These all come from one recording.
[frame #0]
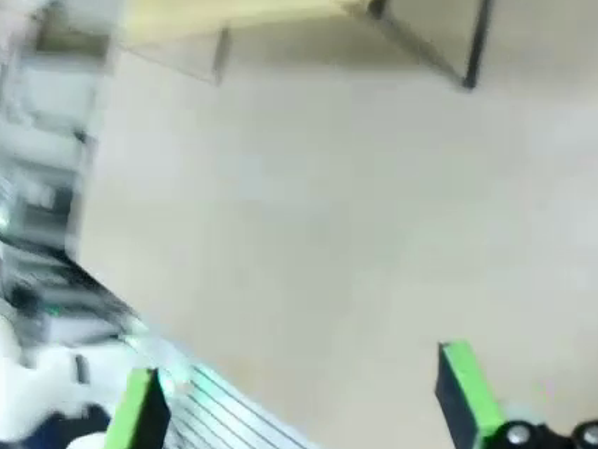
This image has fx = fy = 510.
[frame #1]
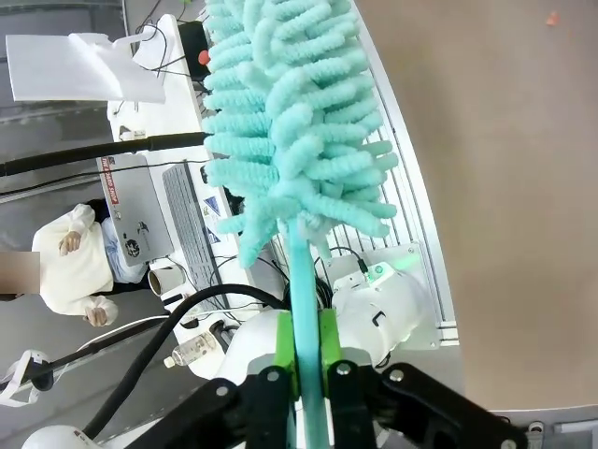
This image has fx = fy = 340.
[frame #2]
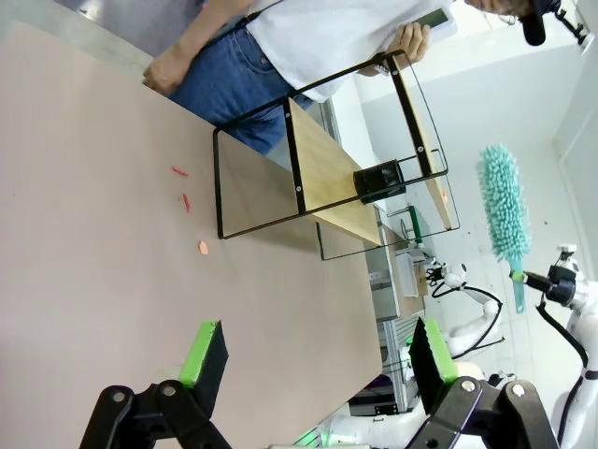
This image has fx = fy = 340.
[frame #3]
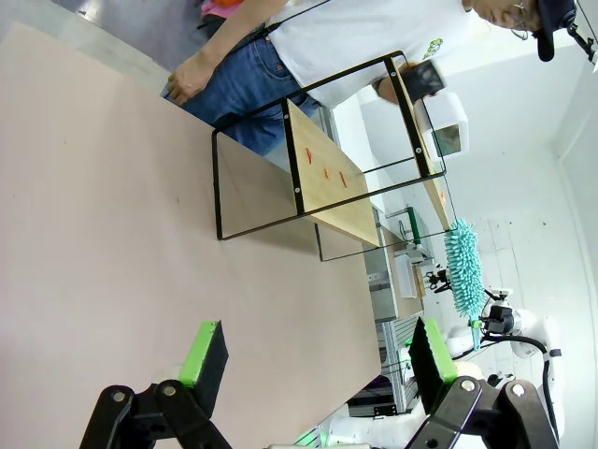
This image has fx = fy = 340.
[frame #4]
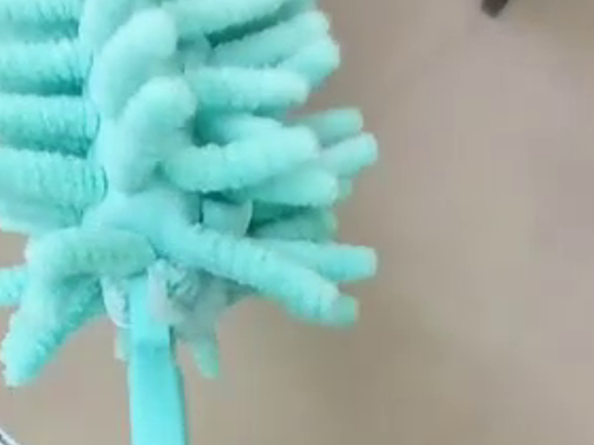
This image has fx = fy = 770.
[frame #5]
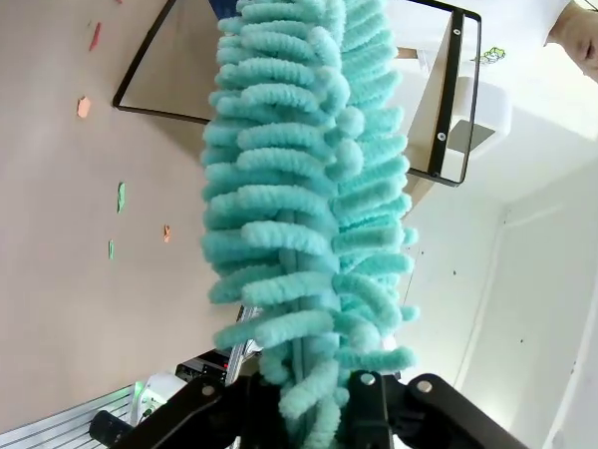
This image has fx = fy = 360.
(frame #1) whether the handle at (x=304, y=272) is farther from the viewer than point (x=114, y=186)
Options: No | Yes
No
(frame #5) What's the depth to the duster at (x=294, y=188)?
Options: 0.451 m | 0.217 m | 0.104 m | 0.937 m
0.104 m
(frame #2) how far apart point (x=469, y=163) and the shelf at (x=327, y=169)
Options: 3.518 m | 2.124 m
3.518 m
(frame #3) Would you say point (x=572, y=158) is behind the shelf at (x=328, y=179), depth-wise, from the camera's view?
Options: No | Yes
Yes
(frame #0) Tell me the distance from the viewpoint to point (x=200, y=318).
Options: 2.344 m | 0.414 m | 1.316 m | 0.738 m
0.738 m
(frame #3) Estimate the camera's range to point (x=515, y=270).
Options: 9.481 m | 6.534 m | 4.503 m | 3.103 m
3.103 m
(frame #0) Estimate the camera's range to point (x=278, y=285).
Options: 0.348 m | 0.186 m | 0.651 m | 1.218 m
0.651 m
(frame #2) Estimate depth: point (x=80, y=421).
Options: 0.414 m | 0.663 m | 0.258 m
0.258 m
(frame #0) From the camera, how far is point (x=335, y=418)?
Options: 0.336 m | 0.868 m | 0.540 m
0.540 m
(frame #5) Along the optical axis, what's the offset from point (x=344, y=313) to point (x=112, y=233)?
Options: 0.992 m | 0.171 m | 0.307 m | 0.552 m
0.307 m
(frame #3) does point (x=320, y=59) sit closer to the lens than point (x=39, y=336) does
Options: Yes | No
No
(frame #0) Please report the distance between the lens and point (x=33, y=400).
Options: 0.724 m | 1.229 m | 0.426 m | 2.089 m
0.724 m
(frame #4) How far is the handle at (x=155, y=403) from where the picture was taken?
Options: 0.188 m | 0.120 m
0.120 m
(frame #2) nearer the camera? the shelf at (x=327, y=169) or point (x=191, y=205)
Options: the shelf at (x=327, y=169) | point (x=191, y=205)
point (x=191, y=205)
